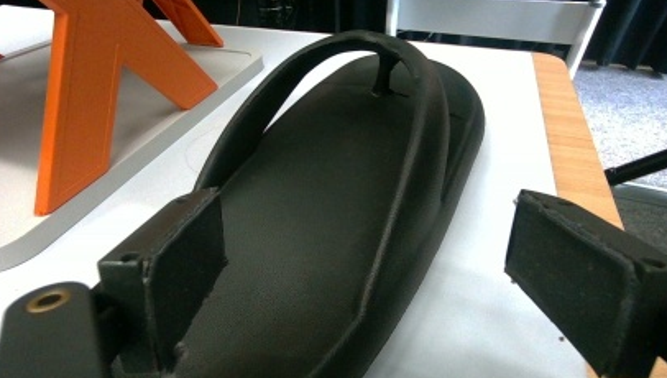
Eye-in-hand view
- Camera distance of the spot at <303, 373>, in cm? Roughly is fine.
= 10
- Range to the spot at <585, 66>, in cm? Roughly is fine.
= 200
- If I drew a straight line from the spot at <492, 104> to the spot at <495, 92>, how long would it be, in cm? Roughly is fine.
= 2
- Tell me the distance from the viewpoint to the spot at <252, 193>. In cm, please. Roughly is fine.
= 17
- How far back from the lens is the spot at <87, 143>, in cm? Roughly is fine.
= 18
